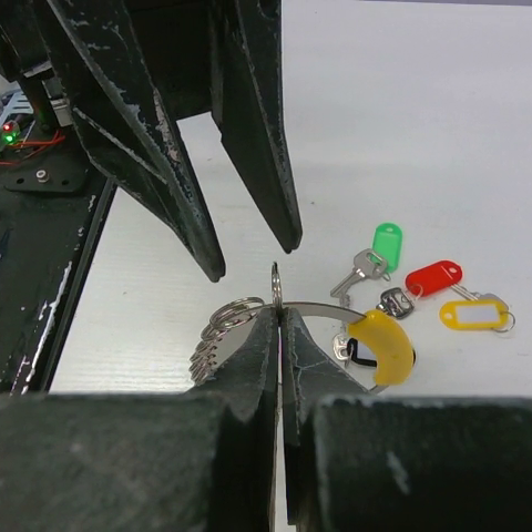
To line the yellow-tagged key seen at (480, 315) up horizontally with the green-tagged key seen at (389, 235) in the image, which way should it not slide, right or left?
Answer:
right
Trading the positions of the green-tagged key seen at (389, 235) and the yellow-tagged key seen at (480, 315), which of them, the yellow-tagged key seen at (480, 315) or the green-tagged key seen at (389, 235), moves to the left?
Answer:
the yellow-tagged key
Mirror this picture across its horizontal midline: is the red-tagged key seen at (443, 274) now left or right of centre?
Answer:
right
